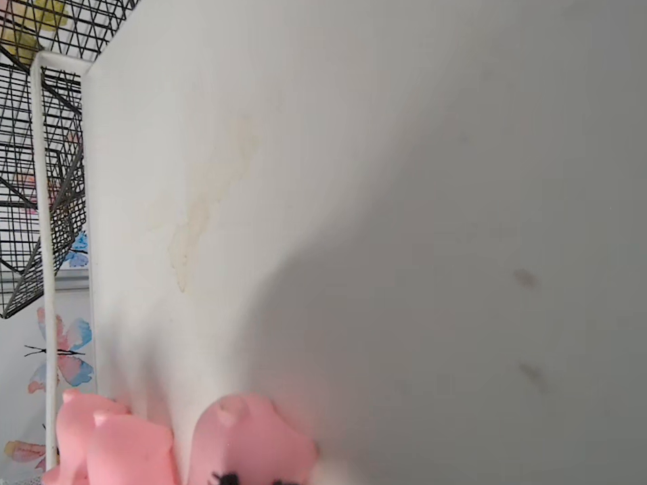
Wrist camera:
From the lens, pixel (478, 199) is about 8.3 cm away.
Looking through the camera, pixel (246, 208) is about 12.5 cm away.
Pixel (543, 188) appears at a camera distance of 7.6 cm.
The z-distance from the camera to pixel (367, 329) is 9.8 cm.
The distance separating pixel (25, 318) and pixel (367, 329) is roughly 84.2 cm.
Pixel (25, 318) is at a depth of 73.2 cm.
